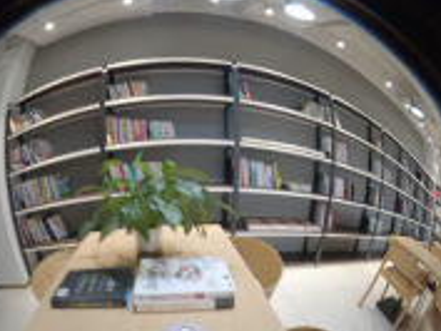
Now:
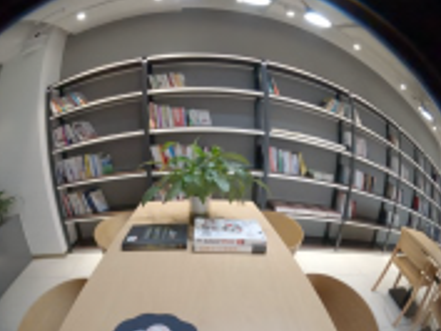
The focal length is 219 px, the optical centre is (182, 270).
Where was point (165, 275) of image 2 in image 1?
out of view
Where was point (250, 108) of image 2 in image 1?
[219, 116]
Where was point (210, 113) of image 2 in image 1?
[174, 124]
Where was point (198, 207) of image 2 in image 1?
[144, 244]
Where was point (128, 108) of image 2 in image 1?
[87, 122]
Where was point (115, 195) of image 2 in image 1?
[75, 219]
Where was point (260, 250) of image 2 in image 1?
[226, 304]
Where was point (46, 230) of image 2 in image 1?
[6, 259]
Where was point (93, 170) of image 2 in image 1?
[50, 194]
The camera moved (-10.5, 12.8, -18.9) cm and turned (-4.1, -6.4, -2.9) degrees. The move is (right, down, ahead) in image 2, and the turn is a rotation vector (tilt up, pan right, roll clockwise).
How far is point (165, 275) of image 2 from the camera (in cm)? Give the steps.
Match in image 1: out of view, so can't triangulate
Estimated depth: about 66.8 cm
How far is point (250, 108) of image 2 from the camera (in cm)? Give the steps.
Match in image 1: (219, 116)
Lens distortion: too large to triangulate
Estimated depth: about 172.7 cm
